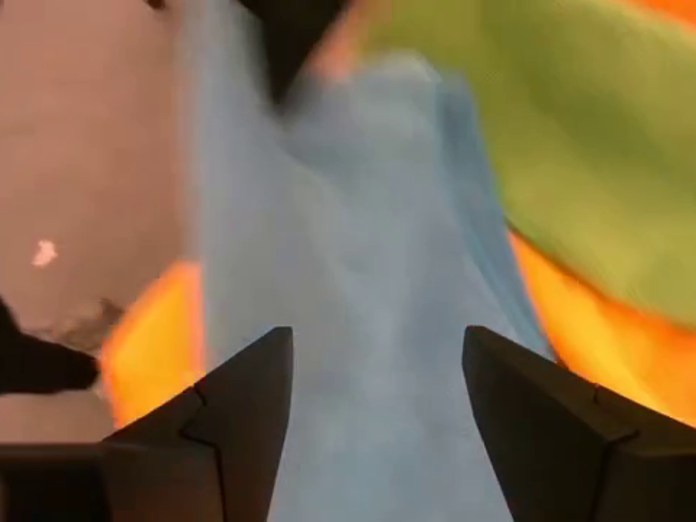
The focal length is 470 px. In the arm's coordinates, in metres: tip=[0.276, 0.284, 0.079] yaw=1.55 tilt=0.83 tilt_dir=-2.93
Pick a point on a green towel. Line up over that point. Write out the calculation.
Green towel: pixel (645, 121)
Where the gripper would land: (418, 399)
Error right in the picture ≈ 0.097 m
Error up in the picture ≈ 0.099 m
Picture right, in the arm's axes = (cos(yaw), sin(yaw)) = (cos(1.55), sin(1.55)) = (0.021, 1.000)
Picture up, in the arm's axes = (-sin(yaw), cos(yaw)) = (-1.000, 0.021)
Move = error right * picture right + error up * picture up = 0.097 * (0.021, 1.000) + 0.099 * (-1.000, 0.021) = (-0.097, 0.099) m
Goal = tip + move = (0.276, 0.284) + (-0.097, 0.099) = (0.179, 0.383) m
Distance to move = sqrt((-0.097)^2 + 0.099^2) = 0.139 m
Already lined up (within 0.02 m)? 0.139 >= 0.02, so no
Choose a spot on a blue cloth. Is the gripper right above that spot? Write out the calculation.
Blue cloth: pixel (353, 247)
Where the gripper would land: (418, 399)
Error right in the picture ≈ -0.024 m
Error up in the picture ≈ 0.067 m
Picture right, in the arm's axes = (cos(yaw), sin(yaw)) = (cos(1.55), sin(1.55)) = (0.021, 1.000)
Picture up, in the arm's axes = (-sin(yaw), cos(yaw)) = (-1.000, 0.021)
Move = error right * picture right + error up * picture up = -0.024 * (0.021, 1.000) + 0.067 * (-1.000, 0.021) = (-0.068, -0.023) m
Goal = tip + move = (0.276, 0.284) + (-0.068, -0.023) = (0.208, 0.261) m
Distance to move = sqrt((-0.068)^2 + (-0.023)^2) = 0.072 m
Lined up (within 0.02 m)? 0.072 >= 0.02, so no
